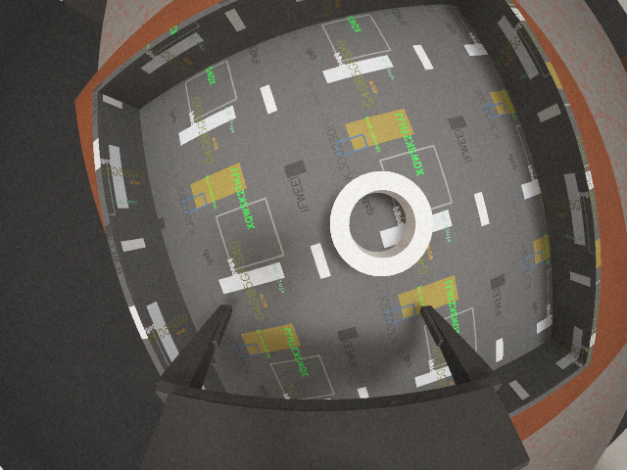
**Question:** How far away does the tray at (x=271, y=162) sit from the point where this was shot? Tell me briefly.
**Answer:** About 5.5 inches from the camera.

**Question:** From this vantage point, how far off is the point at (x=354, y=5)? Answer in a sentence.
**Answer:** I'd say 4.5 inches.

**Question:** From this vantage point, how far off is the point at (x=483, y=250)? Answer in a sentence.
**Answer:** I'd say 5.1 inches.

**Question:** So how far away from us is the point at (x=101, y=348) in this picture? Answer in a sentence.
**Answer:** Its depth is about 13.4 inches.

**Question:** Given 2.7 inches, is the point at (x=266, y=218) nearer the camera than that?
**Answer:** No.

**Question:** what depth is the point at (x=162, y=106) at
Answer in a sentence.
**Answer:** It's roughly 5.7 inches from the lens.

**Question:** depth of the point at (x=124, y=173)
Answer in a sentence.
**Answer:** It's 5.0 inches away.

